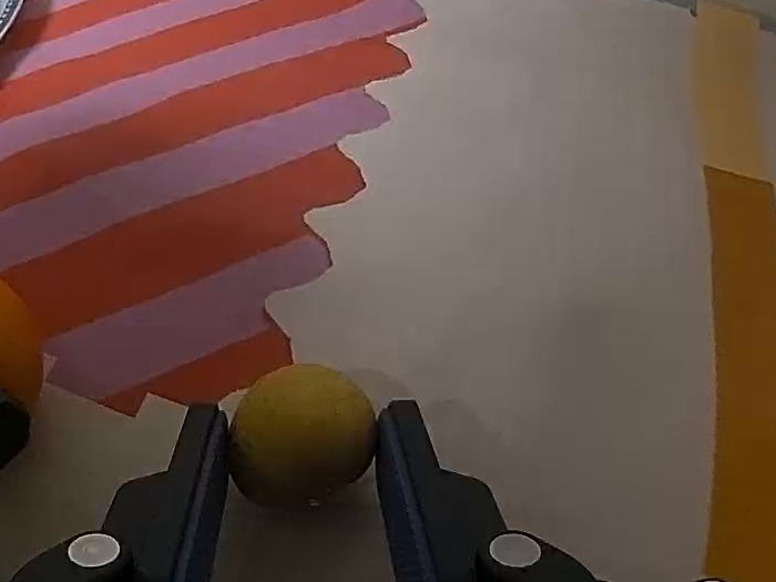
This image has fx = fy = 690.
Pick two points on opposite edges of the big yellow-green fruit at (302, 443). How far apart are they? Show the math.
Real size ≈ 2.5 cm
Edge pixels: (302, 365), (302, 503)
Size in the image = 503 − 365 = 138 px
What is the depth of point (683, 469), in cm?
12.3
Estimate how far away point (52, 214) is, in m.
0.180
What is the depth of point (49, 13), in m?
0.249
